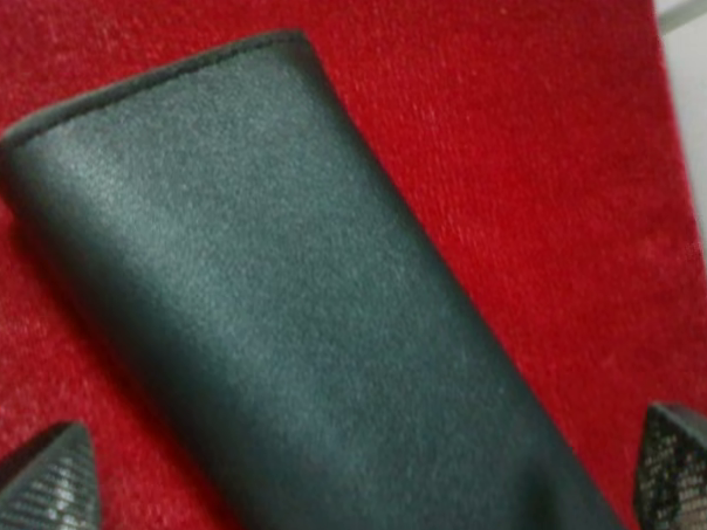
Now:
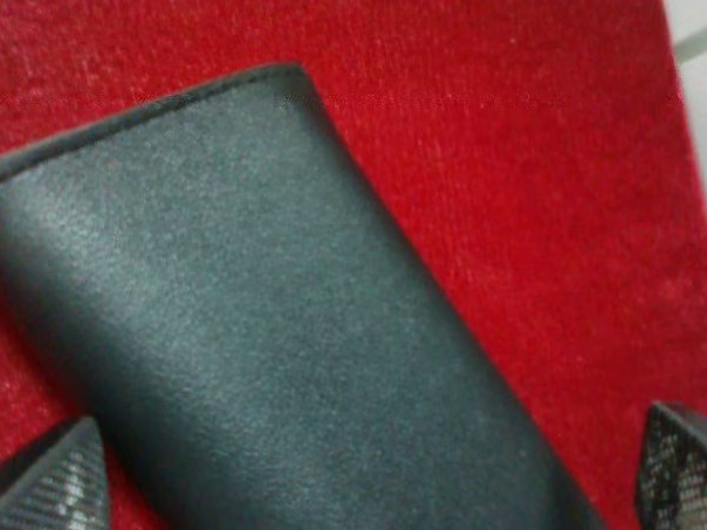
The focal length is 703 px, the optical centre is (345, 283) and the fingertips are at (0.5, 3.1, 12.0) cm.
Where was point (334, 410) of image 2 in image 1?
[332, 346]
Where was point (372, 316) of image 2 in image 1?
[367, 263]
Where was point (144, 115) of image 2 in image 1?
[162, 76]
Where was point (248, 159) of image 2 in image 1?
[255, 119]
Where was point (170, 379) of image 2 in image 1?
[186, 314]
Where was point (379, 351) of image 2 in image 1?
[373, 295]
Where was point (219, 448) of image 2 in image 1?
[230, 377]
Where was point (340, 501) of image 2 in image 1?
[336, 425]
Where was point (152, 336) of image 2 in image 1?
[171, 275]
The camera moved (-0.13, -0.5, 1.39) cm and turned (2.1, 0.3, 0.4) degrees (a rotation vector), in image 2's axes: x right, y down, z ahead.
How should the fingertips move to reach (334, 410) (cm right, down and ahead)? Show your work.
In image 1: (332, 346)
Lens distortion: small
Corrected for the turn = (332, 346) rotated by (-2.1, -0.3, -0.4) degrees = (329, 372)
Parallax in y = 372 - 410 = -38 px
Pixels from centre = 372 - 283 = 89 px
Depth = (focal length * move down - pixels from centre * move ahead) / parallax = (703 * (-0.5) - 89 * 1.39) / (-38) = (-351.5 - 123.71) / (-38) = -475.21 / (-38) = 12.5 cm
Right of the camera = (x - centre x) * depth / focal length = (334 - 345) * 12.5 / 703 = -0.2 cm
Down from the camera = (y - centre y) * depth / focal length = (410 - 283) * 12.5 / 703 = 2.3 cm
From the fingertips = (right, down, depth) - fingertips = (-0.2, 2.3, 12.5) - (0.5, 3.1, 12.0) = (-0.7, -0.8, 0.5) cm
Is that point where the fingertips would close? maybe
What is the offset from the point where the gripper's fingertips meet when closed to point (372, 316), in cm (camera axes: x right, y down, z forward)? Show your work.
In image 1: (367, 263)
Lens distortion: small
Corrected for the turn = (367, 263) rotated by (-2.1, -0.3, -0.4) degrees = (363, 289)
Parallax in y = 289 - 316 = -27 px
Pixels from centre = 289 - 283 = 6 px
Depth = (focal length * move down - pixels from centre * move ahead) / parallax = (703 * (-0.5) - 6 * 1.39) / (-27) = (-351.5 - 8.34) / (-27) = -359.84 / (-27) = 13.3 cm
Right of the camera = (x - centre x) * depth / focal length = (372 - 345) * 13.3 / 703 = 0.5 cm
Down from the camera = (y - centre y) * depth / focal length = (316 - 283) * 13.3 / 703 = 0.6 cm
From the fingertips = (right, down, depth) - fingertips = (0.5, 0.6, 13.3) - (0.5, 3.1, 12.0) = (0.0, -2.5, 1.3) cm
Is that point where the fingertips would close? no
